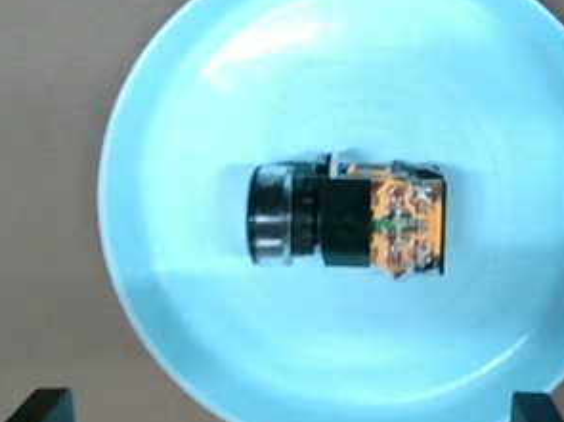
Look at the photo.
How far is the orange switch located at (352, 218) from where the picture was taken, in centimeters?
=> About 24.6 cm from the camera.
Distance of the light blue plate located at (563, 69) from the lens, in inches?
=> Roughly 9.5 in.
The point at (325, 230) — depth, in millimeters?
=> Looks like 247 mm.
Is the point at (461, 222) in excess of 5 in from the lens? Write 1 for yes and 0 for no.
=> 1
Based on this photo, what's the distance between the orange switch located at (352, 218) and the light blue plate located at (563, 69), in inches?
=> roughly 3.4 in
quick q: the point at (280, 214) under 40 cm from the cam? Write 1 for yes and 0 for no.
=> 1
